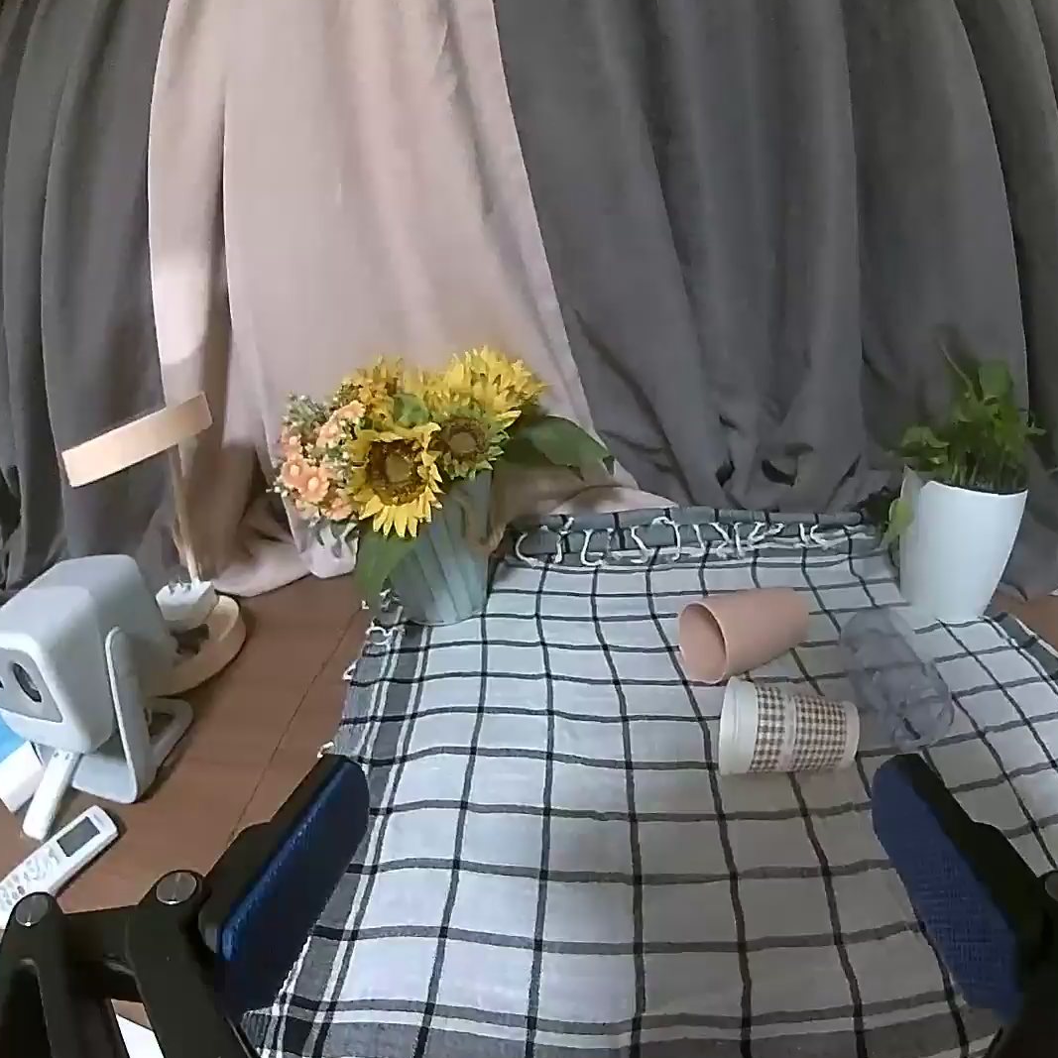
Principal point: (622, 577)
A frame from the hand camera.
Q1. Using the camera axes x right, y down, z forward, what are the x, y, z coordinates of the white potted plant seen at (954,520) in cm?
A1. (32.9, -6.5, 53.1)

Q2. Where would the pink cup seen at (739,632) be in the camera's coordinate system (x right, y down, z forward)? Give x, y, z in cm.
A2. (10.0, 3.8, 49.8)

